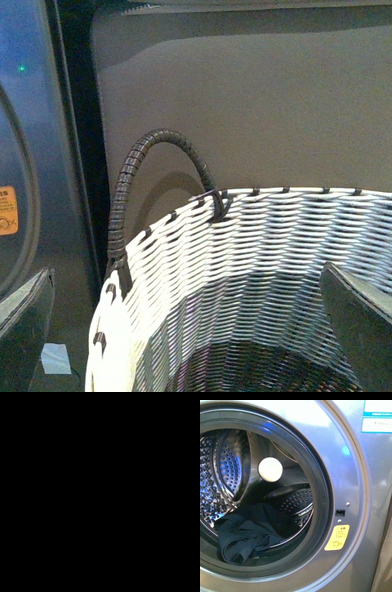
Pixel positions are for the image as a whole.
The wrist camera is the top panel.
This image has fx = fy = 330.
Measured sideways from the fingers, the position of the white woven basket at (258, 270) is 12.1 centimetres to the right.
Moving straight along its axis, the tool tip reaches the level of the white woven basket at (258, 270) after 22.6 centimetres.
